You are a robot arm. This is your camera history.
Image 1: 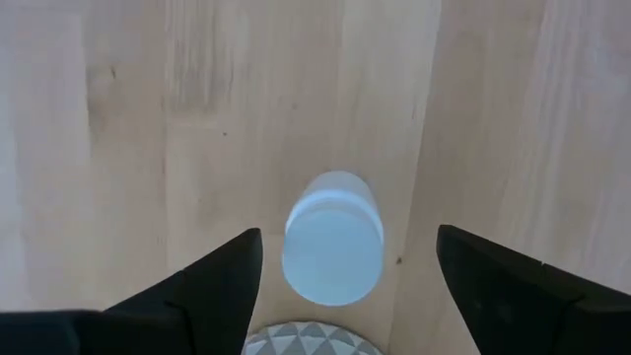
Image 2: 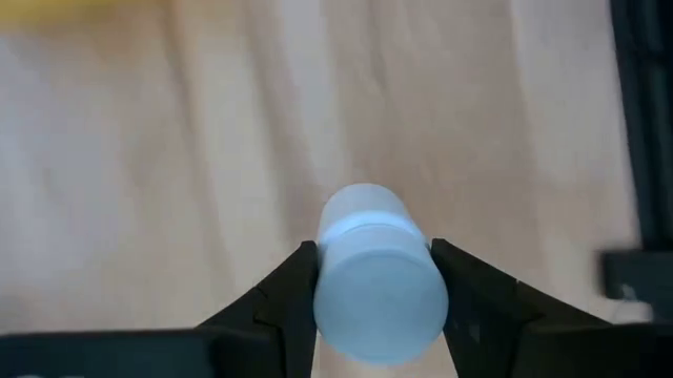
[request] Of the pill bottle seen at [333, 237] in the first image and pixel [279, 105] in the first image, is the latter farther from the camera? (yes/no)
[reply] Yes
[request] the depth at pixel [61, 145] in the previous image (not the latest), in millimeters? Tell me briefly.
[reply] About 187 mm.
